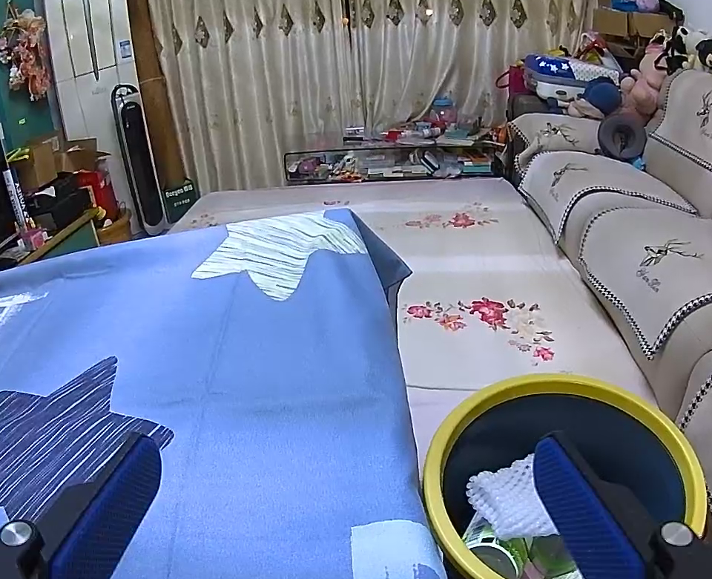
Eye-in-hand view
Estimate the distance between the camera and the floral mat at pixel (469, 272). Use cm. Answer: 154 cm.
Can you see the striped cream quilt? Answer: No.
